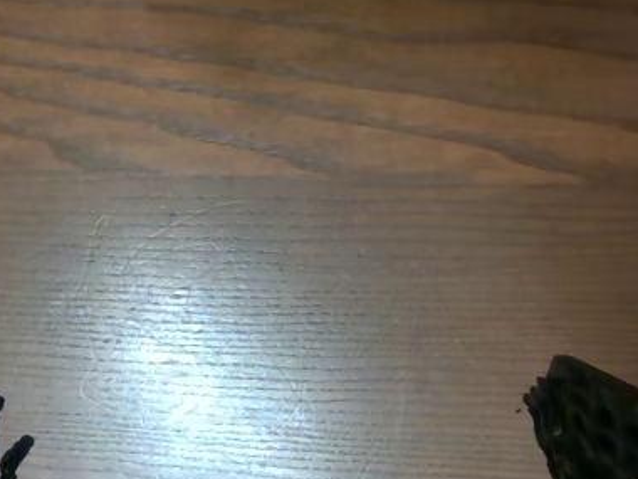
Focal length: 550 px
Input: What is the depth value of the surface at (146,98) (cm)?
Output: It's about 20.1 centimeters away.
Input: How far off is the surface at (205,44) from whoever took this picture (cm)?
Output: About 19.8 centimeters.
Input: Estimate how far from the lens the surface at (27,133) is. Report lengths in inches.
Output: 7.8 inches or so.
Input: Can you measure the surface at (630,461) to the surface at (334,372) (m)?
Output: approx 0.163 meters
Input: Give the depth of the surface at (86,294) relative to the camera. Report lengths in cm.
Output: 21.7 centimeters or so.
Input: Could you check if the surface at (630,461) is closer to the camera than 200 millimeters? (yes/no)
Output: Yes
